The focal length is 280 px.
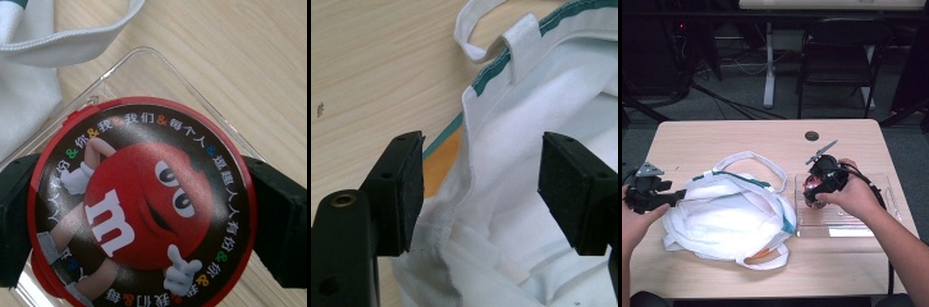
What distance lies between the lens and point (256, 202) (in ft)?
0.28

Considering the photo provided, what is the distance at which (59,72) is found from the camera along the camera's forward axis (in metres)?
0.21

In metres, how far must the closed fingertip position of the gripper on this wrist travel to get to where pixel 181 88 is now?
0.14

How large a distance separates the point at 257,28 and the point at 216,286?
0.24 metres

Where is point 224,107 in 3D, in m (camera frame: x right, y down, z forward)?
(0.056, -0.037, 0.237)

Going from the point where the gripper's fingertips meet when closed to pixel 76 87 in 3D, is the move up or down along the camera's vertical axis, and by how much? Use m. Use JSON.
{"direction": "up", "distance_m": 0.058}

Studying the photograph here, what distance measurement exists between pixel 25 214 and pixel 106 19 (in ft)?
0.67

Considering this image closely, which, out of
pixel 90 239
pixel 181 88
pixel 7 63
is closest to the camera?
pixel 90 239

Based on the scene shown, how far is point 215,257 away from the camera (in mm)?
76

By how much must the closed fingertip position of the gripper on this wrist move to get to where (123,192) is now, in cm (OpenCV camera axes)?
(0.1, 0.4, -3.9)

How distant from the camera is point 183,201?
2.98 inches

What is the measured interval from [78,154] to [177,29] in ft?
0.67

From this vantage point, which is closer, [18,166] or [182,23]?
[18,166]

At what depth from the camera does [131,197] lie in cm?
7.4

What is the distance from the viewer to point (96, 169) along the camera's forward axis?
0.07 m

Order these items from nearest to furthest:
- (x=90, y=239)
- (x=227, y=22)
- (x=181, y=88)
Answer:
1. (x=90, y=239)
2. (x=181, y=88)
3. (x=227, y=22)

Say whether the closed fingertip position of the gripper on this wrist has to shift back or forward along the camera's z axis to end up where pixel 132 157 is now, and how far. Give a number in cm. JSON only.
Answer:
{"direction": "back", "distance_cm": 3.8}

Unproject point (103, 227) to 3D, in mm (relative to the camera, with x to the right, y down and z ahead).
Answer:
(-13, 19, 72)

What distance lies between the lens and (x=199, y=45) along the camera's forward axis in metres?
0.24

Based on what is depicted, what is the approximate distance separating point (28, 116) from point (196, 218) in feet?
0.40

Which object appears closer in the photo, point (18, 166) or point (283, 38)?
point (18, 166)

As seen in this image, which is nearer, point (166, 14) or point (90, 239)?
point (90, 239)

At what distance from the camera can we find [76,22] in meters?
0.22

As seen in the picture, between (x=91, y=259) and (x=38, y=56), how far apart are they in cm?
10.7

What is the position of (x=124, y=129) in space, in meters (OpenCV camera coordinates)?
(-0.008, -0.006, 0.075)

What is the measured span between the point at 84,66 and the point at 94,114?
0.517 feet

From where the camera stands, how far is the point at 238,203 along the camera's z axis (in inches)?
3.08
